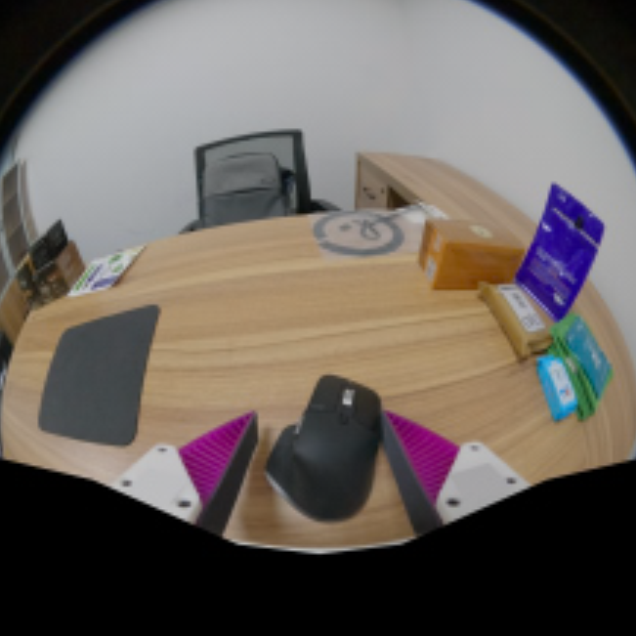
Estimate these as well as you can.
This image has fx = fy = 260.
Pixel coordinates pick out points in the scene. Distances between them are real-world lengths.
How far is it from the spot at pixel (171, 414) over to the spot at pixel (350, 218)? No need to be exact. Spell it out. Answer: forty-four centimetres
Which one is more distant from the lens: the spot at pixel (379, 127) or the spot at pixel (256, 470)? Answer: the spot at pixel (379, 127)
If I drew a straight line from the spot at pixel (379, 127) to the spot at pixel (256, 470), how long would it be? No need to be exact. Spell it out. Answer: one hundred sixty-six centimetres
Depth estimate for the spot at pixel (177, 411), please. No need to be exact. Spell it out. Answer: twenty-one centimetres
How far is the spot at pixel (224, 356) located from the spot at pixel (177, 411)? No need to be exact. Spell it out. Answer: eight centimetres
distance from camera to the spot at pixel (244, 162)? No need to be exact. Spell it out. Answer: seventy-one centimetres
Give me the depth of the spot at pixel (171, 414). No need to be exact. Spell it out. Answer: twenty-one centimetres
Depth reading at the spot at pixel (350, 218)? No need to be exact. Spell it out. Answer: forty-seven centimetres
